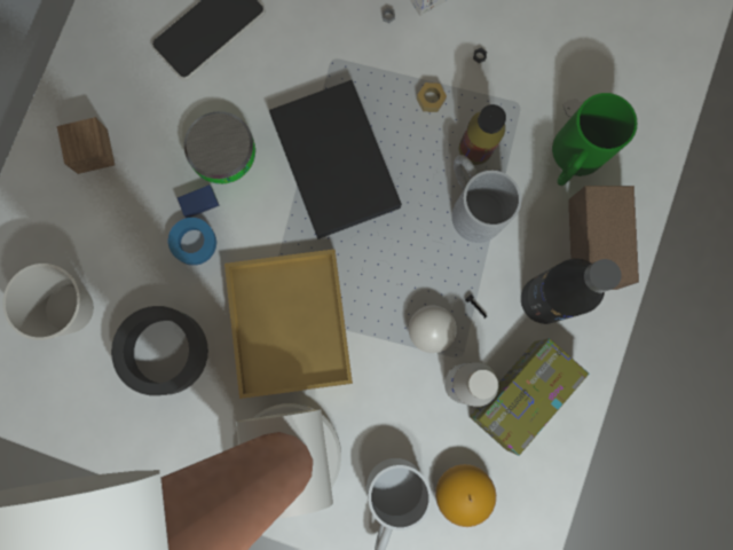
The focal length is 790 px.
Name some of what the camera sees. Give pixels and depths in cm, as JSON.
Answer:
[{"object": "mug", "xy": [396, 497], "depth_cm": 93.9}, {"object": "phone", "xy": [205, 33], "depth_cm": 100.5}, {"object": "box", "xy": [335, 159], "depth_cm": 96.8}, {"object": "block", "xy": [86, 146], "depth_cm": 94.1}]

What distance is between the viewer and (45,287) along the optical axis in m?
0.938

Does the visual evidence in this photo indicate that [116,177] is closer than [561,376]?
No

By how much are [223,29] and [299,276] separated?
33.3 centimetres

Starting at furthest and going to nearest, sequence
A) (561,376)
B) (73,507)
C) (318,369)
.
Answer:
(318,369), (561,376), (73,507)

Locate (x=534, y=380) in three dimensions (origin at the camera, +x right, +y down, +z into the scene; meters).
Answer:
(0.188, 0.119, 0.890)

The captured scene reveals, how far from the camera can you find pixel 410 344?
0.967 meters

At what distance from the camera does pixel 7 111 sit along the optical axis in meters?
1.129

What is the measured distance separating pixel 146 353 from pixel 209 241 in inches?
6.18

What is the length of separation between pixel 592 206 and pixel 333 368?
14.12 inches

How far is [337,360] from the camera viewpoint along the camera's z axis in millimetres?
959

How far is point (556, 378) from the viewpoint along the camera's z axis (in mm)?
891

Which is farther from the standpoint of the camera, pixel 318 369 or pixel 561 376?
pixel 318 369

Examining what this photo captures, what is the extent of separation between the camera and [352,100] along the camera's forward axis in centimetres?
97.8

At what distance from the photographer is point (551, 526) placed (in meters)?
0.943

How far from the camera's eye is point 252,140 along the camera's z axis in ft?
3.163

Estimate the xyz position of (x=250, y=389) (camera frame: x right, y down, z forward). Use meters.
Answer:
(-0.140, 0.138, 0.952)

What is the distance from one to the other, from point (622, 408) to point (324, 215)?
96.6 cm
